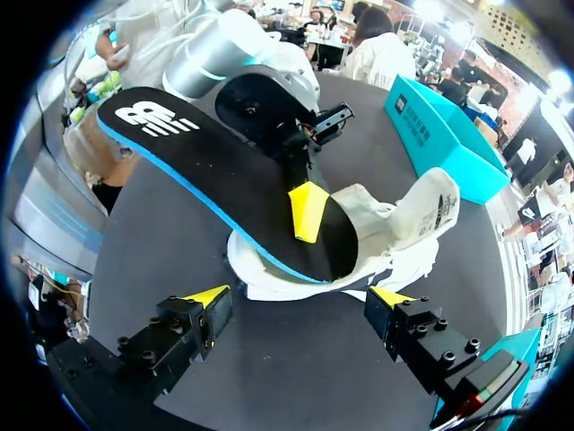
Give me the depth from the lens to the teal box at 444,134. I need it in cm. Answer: 26.4
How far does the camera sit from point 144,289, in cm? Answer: 19.5
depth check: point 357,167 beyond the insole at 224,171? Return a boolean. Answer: true
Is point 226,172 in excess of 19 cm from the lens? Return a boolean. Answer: false
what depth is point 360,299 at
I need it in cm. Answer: 23.3
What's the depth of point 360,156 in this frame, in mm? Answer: 363
